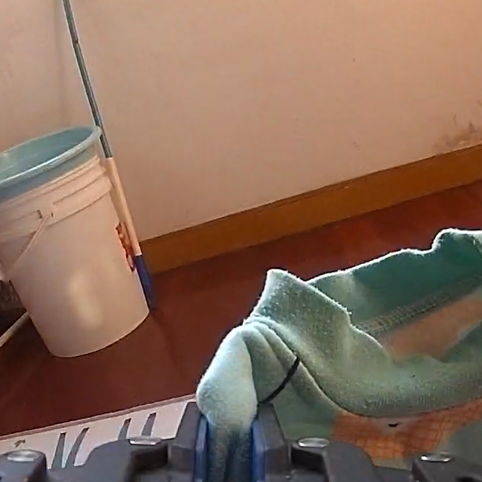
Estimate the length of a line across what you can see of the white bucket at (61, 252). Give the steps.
Physical span: about 28.2 cm
Edges: (15, 288), (126, 240)
Span in the image = sqrt((126 - 15)^2 + (288 - 240)^2) = 121 px
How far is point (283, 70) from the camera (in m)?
1.35
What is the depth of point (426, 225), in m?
1.30
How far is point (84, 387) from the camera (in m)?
1.13
